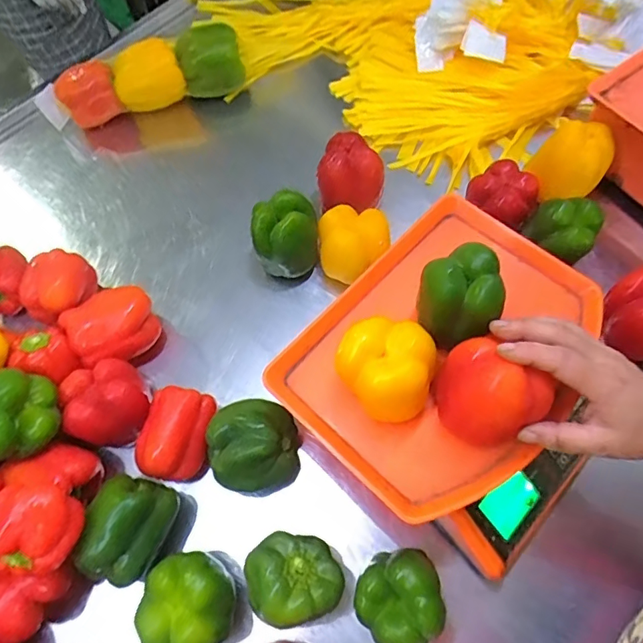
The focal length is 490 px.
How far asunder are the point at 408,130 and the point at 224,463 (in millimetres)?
529

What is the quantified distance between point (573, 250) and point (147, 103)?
0.643 meters

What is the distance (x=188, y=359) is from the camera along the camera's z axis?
2.023 ft

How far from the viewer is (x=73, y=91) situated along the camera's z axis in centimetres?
72.5

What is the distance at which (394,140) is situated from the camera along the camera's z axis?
2.388 ft

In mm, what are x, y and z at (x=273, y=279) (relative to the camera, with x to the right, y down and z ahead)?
(-63, -56, 649)

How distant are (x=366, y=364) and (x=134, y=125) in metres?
0.641

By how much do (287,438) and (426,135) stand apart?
1.553 ft

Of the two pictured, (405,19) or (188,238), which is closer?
(188,238)

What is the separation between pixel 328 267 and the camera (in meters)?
0.608

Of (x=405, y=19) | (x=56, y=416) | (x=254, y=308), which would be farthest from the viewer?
(x=405, y=19)

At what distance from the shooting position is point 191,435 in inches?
20.03

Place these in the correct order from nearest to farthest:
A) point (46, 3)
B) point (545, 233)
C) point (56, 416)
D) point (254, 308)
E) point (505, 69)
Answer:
1. point (56, 416)
2. point (545, 233)
3. point (254, 308)
4. point (505, 69)
5. point (46, 3)

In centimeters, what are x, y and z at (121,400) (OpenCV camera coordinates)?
(-20.4, 8.1, 50.0)

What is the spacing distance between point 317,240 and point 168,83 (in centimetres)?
37.3

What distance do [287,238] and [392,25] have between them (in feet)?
1.484

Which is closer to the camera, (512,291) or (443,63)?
(512,291)

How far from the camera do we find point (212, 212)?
69.3 cm

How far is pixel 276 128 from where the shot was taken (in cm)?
78.2

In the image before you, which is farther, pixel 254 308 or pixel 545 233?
pixel 254 308

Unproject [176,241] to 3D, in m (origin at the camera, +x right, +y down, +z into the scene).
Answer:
(-0.200, -0.111, 0.677)

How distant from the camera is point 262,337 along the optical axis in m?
0.601

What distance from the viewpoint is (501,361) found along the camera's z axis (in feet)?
1.169
